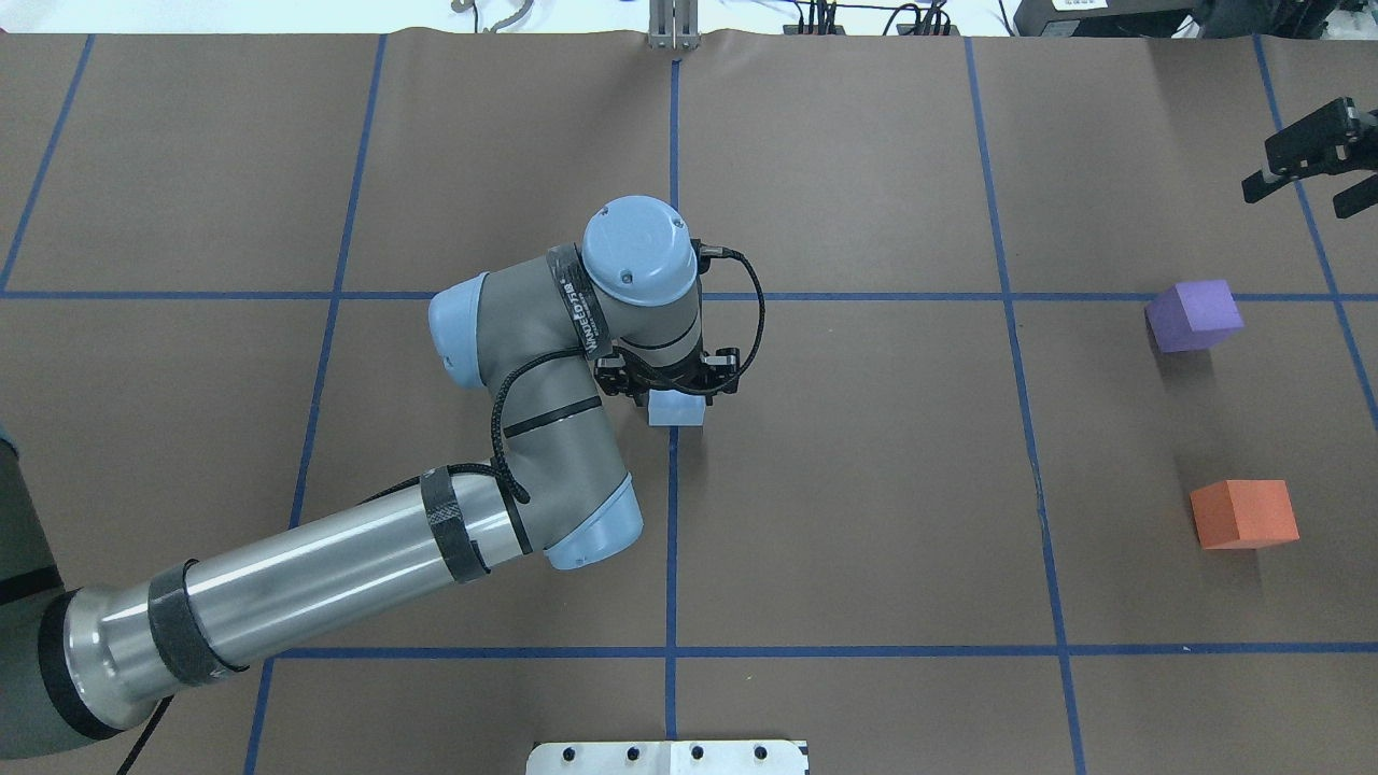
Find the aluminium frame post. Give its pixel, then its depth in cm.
(673, 24), 99.2 cm
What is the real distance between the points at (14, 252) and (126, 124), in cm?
21.1
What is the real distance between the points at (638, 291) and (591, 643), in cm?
41.3
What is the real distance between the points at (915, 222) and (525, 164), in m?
0.50
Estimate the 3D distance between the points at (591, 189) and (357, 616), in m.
0.61
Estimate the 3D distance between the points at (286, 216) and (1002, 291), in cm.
88.1
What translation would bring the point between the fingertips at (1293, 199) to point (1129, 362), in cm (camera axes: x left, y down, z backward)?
-0.6, 12.8, -24.6
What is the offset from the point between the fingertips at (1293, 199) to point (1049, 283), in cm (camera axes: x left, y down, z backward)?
7.3, 3.2, -27.7
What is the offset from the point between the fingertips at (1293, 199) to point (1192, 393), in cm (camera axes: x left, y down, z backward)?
-6.9, 16.4, -23.1
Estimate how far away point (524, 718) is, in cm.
73.4
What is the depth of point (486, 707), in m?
0.74
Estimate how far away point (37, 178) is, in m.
0.94
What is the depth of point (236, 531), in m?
0.79
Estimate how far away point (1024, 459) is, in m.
0.83
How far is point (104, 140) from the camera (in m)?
0.97
